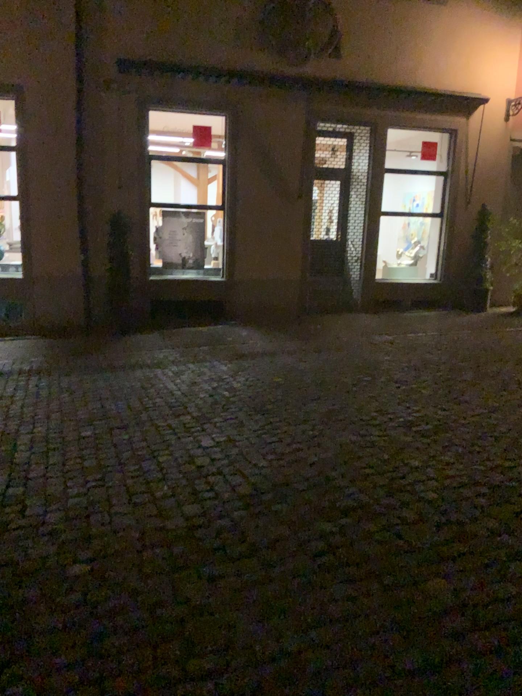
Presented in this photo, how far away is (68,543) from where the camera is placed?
9.99ft

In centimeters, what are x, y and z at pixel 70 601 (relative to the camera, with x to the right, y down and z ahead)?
(-84, 115, 255)

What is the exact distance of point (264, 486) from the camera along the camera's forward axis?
373 cm

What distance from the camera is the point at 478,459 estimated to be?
4.09 meters

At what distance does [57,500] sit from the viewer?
357 centimetres

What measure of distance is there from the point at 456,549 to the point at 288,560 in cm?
85

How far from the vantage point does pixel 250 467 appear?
405cm

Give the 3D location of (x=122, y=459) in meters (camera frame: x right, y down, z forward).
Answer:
(-1.01, 0.88, 4.25)

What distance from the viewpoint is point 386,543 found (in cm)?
296

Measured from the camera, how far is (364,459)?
164 inches

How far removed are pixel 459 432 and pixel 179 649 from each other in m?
3.17

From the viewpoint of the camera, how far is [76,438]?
4.72 meters

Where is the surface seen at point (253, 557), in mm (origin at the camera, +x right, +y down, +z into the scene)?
(-35, 1077, 2863)

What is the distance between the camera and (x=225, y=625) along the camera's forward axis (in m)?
2.35

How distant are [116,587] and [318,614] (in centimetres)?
93
